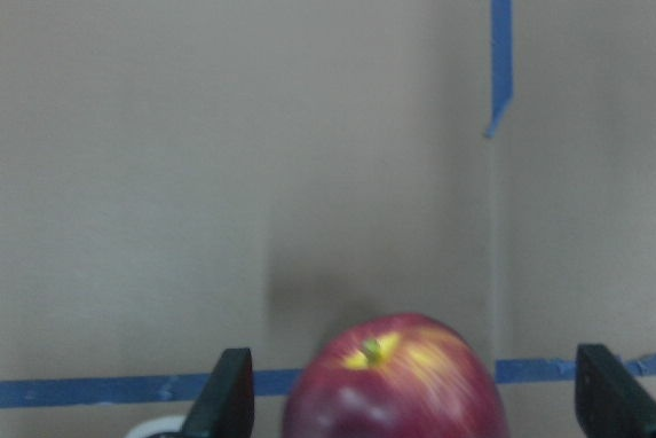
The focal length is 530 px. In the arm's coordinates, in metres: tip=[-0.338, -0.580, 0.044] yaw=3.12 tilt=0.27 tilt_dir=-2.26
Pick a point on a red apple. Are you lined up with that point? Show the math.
Red apple: pixel (397, 377)
Spot straight below the gripper: (401, 348)
Gap right in the picture ~ -0.003 m
Gap up in the picture ~ -0.008 m
Picture right, in the arm's axes = (cos(yaw), sin(yaw)) = (cos(3.12), sin(3.12)) = (-1.000, 0.022)
Picture up, in the arm's axes = (-sin(yaw), cos(yaw)) = (-0.022, -1.000)
Move = gap right * picture right + gap up * picture up = -0.003 * (-1.000, 0.022) + (-0.008) * (-0.022, -1.000) = (0.003, 0.008) m
New position = tip + move = (-0.338, -0.580) + (0.003, 0.008) = (-0.335, -0.572) m
Length of the move = sqrt(0.003**2 + 0.008**2) = 0.009 m
Lined up (within 0.02 m)? 0.009 < 0.02, so yes
